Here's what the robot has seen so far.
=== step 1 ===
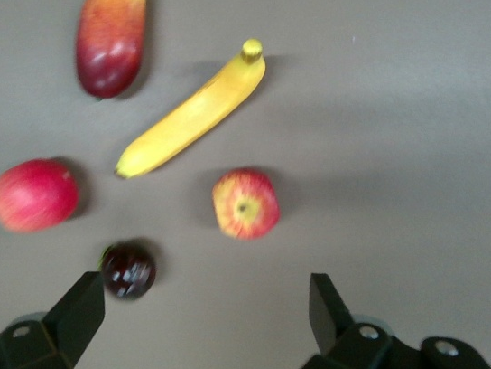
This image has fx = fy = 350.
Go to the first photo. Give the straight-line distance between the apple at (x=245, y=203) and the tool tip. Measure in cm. 17.9 cm.
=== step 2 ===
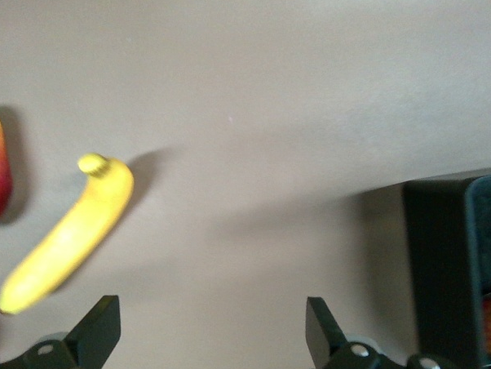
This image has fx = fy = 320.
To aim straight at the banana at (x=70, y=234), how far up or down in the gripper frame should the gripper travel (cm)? 1.2 cm up.
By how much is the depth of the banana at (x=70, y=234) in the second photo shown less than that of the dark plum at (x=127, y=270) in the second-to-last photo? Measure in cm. 6.8 cm.
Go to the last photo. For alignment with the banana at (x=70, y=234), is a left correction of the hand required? Yep.
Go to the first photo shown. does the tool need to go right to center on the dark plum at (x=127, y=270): Nope.
